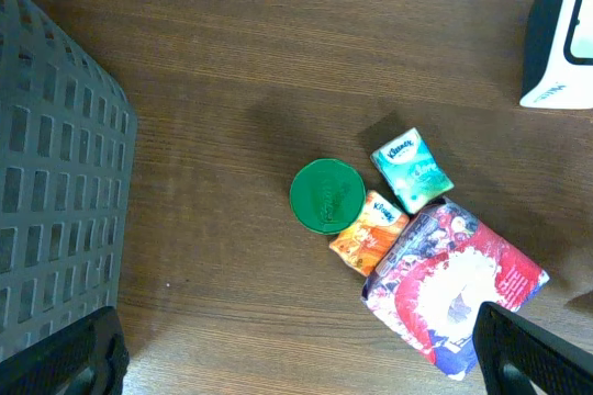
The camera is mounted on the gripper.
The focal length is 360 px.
### Which side of the frame should the arm head for if it wants to touch the grey basket at pixel column 42, row 119: left or right?
Left.

### Shifting the gripper to the camera's left: is that moving closer to the teal packet at pixel column 403, row 159?
No.

### If each half of the frame held a separate inventory, which half's inventory, left or right, would contain the teal packet at pixel column 403, row 159?
Right.

